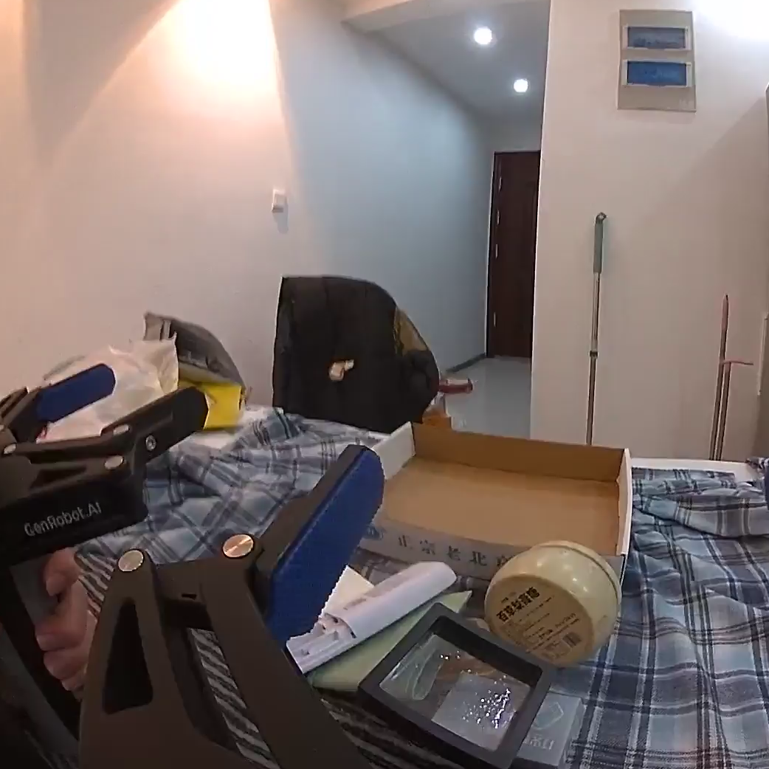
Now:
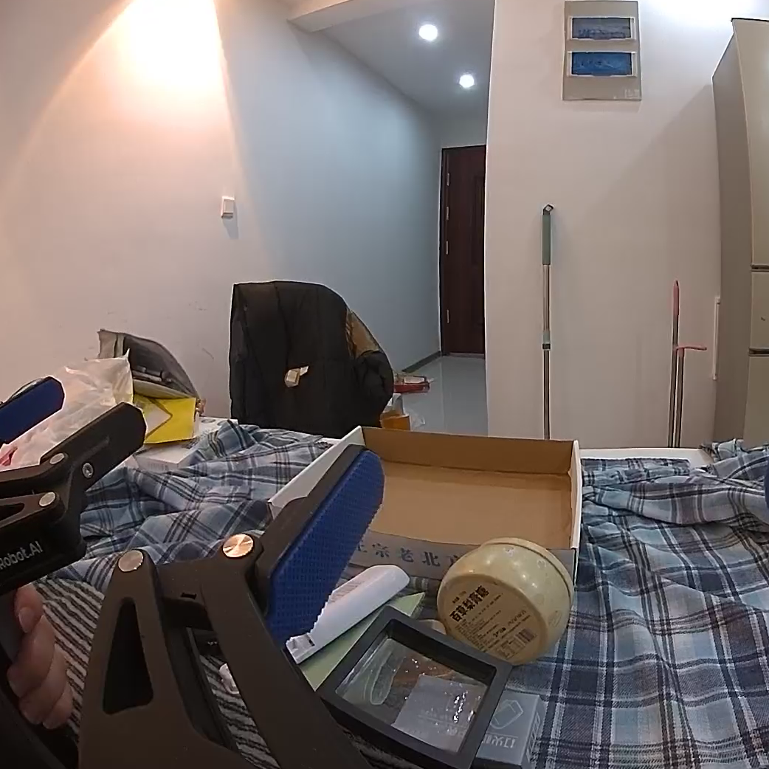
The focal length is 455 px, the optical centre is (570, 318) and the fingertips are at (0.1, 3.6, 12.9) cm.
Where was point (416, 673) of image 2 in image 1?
[459, 670]
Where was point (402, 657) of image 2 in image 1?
[447, 654]
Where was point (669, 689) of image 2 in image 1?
[706, 698]
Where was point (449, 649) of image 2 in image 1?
[496, 648]
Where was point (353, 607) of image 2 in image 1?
[397, 602]
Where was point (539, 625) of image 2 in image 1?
[587, 629]
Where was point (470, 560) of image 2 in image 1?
[522, 561]
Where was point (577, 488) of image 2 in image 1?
[627, 496]
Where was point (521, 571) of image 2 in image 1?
[572, 574]
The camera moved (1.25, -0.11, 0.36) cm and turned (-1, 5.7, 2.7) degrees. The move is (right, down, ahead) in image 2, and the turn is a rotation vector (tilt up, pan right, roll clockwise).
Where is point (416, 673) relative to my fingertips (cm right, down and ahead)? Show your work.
In image 1: (459, 670)
Lens distortion: too large to triangulate
Depth: about 17.0 cm
Right of the camera: about -8.0 cm
Down from the camera: about 18.2 cm
From the fingertips = (right, down, depth) - fingertips = (-8.0, 18.2, 17.0) - (0.1, 3.6, 12.9) = (-8.1, 14.6, 4.1) cm
Between the fingers? no
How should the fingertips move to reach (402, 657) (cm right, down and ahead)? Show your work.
In image 1: (447, 654)
Lens distortion: too large to triangulate
Depth: about 17.3 cm
Right of the camera: about -8.7 cm
Down from the camera: about 17.5 cm
From the fingertips = (right, down, depth) - fingertips = (-8.7, 17.5, 17.3) - (0.1, 3.6, 12.9) = (-8.8, 13.9, 4.4) cm
Between the fingers? no
